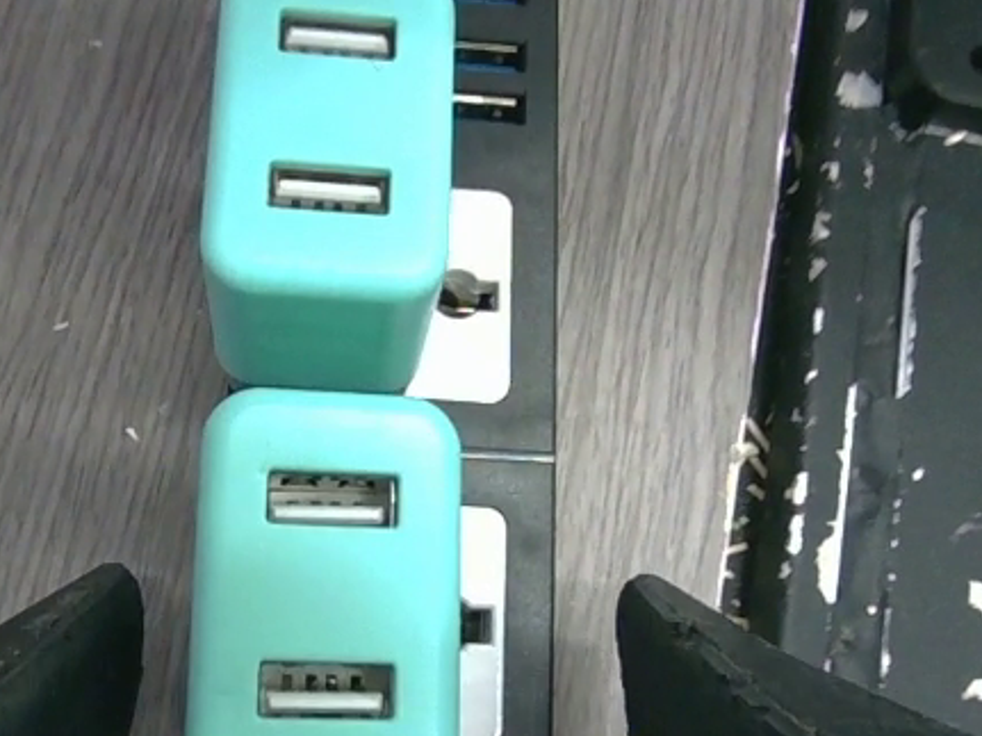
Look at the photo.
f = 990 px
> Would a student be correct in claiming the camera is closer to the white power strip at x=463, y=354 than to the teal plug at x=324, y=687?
no
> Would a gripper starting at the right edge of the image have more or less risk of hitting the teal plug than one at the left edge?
less
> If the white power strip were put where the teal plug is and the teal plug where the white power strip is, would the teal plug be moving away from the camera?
yes
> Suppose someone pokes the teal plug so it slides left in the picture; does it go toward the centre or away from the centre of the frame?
away from the centre
